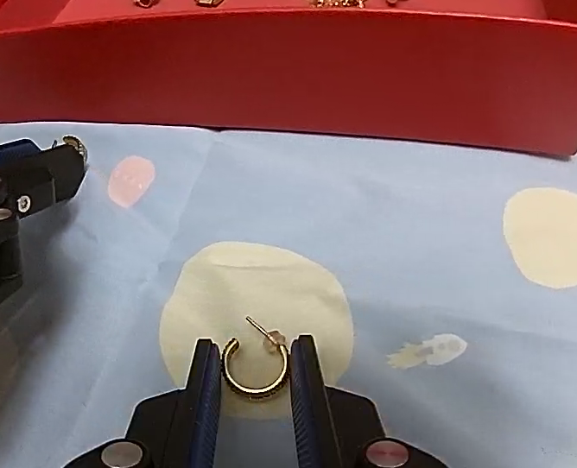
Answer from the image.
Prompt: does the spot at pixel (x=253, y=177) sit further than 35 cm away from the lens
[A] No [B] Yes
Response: [A]

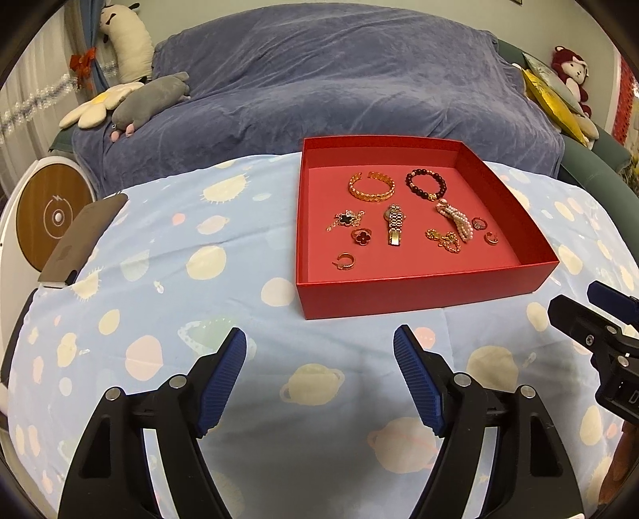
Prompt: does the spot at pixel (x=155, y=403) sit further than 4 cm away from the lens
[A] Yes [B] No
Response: [A]

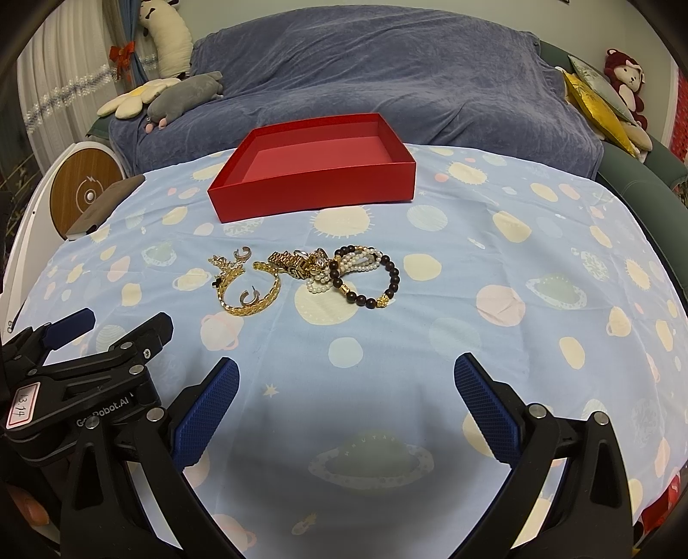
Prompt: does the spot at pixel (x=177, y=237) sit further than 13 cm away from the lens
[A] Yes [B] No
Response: [A]

